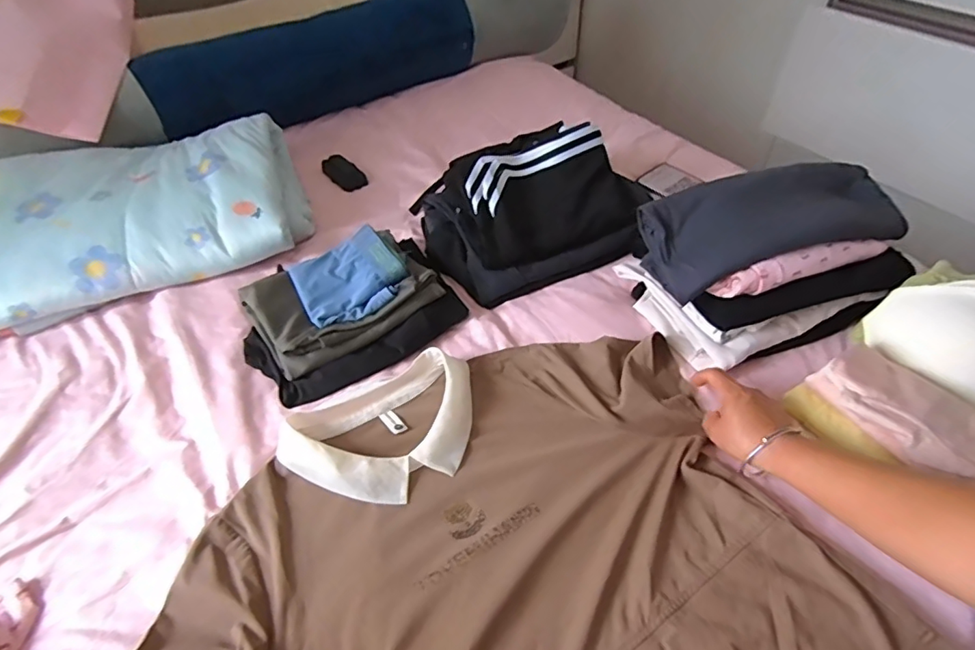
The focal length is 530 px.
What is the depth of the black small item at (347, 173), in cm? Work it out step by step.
Edge pixels: (326, 158), (361, 189)
Physical size ≈ 9.0 cm
Size in pixels = √((361 − 326)² + (189 − 158)²) = 47 px
Distance = focal length × physical size ÷ size in pixels = 530 × 9.0 ÷ 47 = 101.5 cm
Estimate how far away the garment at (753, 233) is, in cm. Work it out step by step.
Edge pixels: (640, 262), (883, 190)
Physical size ≈ 31.2 cm
Size in pixels = √((883 − 640)² + (262 − 190)²) = 253 px
Distance = focal length × physical size ÷ size in pixels = 530 × 31.2 ÷ 253 = 65.4 cm
